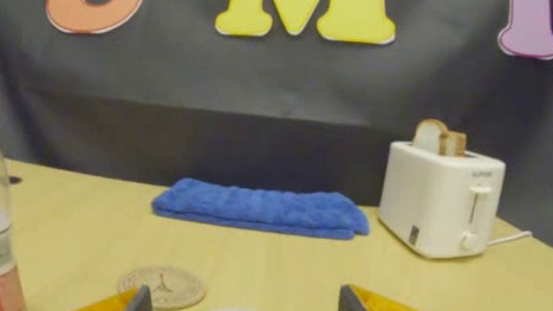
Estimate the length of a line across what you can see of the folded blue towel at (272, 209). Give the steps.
Actual size ≈ 36.8 cm
Edge pixels: (155, 198), (367, 219)
Size in the image = sqrt((367 - 155)^2 + (219 - 198)^2) = 213 px
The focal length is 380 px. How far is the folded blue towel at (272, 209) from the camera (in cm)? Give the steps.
Distance from the camera = focal length * actual size / size in the image = 380 * 36.8 / 213 = 65.7 cm
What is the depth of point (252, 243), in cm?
52.6
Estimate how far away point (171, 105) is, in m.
0.77
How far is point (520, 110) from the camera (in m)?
0.62
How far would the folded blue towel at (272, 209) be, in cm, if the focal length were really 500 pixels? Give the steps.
Distance from the camera = focal length * actual size / size in the image = 500 * 36.8 / 213 = 86.4 cm
